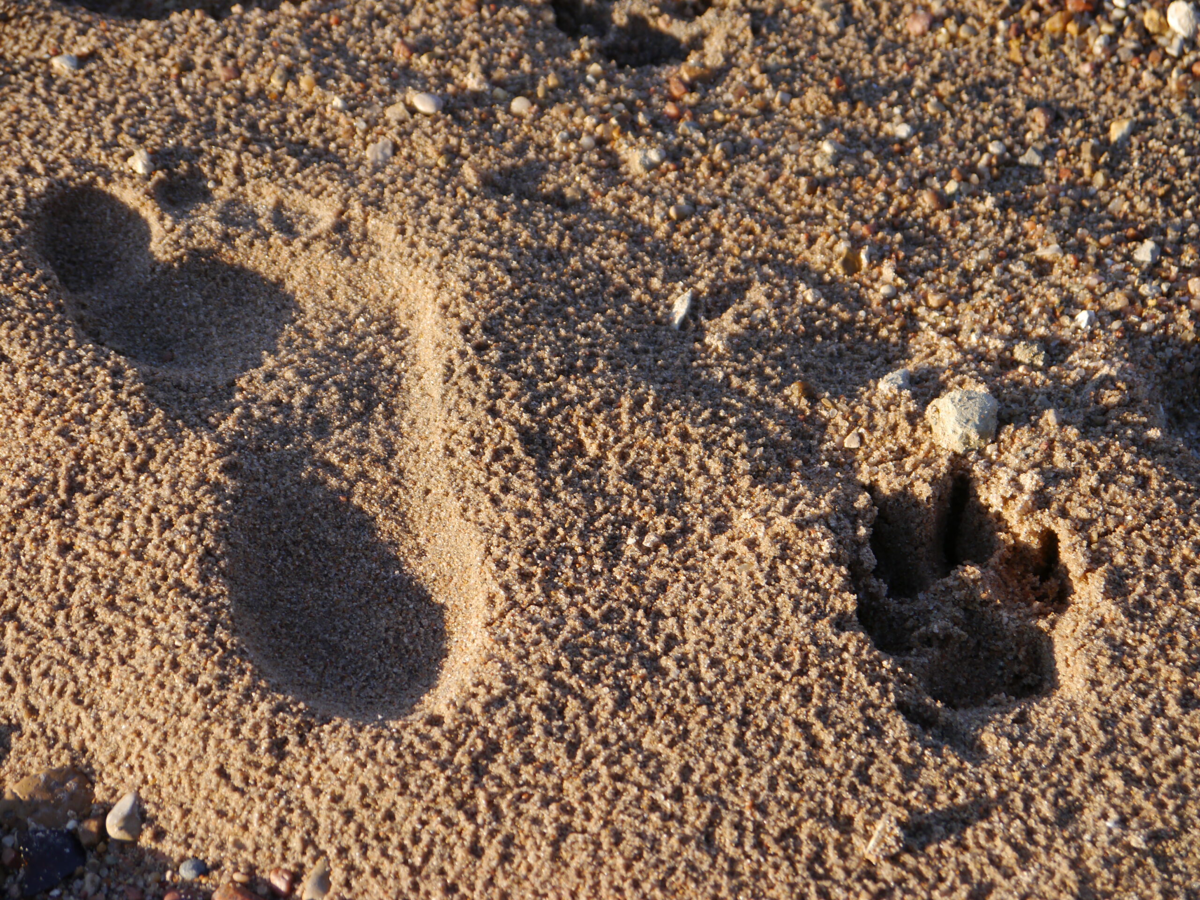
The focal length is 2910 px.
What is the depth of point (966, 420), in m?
0.943
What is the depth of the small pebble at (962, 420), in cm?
95.2
